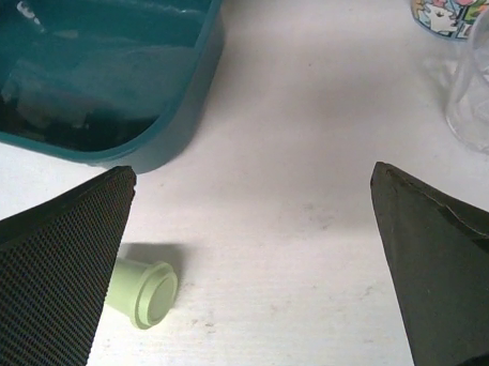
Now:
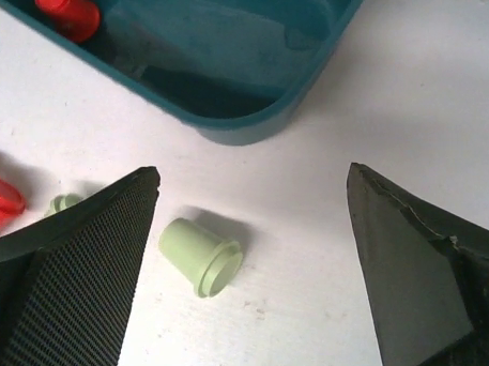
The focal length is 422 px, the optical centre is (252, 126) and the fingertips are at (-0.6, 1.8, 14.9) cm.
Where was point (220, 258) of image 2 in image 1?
[150, 283]
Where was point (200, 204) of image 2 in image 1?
[128, 239]
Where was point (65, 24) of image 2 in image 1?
out of view
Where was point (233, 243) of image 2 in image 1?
[162, 265]
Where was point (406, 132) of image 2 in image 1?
[307, 110]
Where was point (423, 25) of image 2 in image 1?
[297, 11]
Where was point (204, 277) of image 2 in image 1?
[138, 307]
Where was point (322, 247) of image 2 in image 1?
[254, 244]
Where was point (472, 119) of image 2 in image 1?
[361, 82]
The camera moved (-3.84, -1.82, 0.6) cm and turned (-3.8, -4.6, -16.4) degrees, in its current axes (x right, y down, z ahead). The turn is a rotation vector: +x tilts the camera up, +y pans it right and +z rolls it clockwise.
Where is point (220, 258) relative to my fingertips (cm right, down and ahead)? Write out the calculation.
Same point in image 1: (150, 283)
Lens distortion: small
Without the rotation = (150, 283) rotated by (3.8, 4.6, 16.4) degrees = (152, 221)
Parallax in x = 152 - 220 = -68 px
Pixels from centre = 152 - 252 = -100 px
Depth = (focal length * move right - pixels from centre * move ahead) / parallax = (422 * (-3.84) - (-100) * 0.6) / (-68) = (-1620.48 - (-60)) / (-68) = -1560.48 / (-68) = 22.9 cm
Right of the camera = (x - centre x) * depth / focal length = (220 - 252) * 22.9 / 422 = -1.7 cm
Down from the camera = (y - centre y) * depth / focal length = (258 - 126) * 22.9 / 422 = 7.2 cm
From the fingertips = (right, down, depth) - fingertips = (-1.7, 7.2, 22.9) - (-0.6, 1.8, 14.9) = (-1.1, 5.4, 8.0) cm
Between the fingers? no
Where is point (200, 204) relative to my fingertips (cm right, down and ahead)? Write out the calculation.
Same point in image 1: (128, 239)
Lens distortion: small
Without the rotation = (128, 239) rotated by (3.8, 4.6, 16.4) degrees = (143, 174)
Parallax in x = 143 - 200 = -57 px
Pixels from centre = 143 - 252 = -109 px
Depth = (focal length * move right - pixels from centre * move ahead) / parallax = (422 * (-3.84) - (-109) * 0.6) / (-57) = (-1620.48 - (-65.4)) / (-57) = -1555.08 / (-57) = 27.3 cm
Right of the camera = (x - centre x) * depth / focal length = (200 - 252) * 27.3 / 422 = -3.4 cm
Down from the camera = (y - centre y) * depth / focal length = (204 - 126) * 27.3 / 422 = 5.0 cm
From the fingertips = (right, down, depth) - fingertips = (-3.4, 5.0, 27.3) - (-0.6, 1.8, 14.9) = (-2.8, 3.2, 12.4) cm
Between the fingers? no
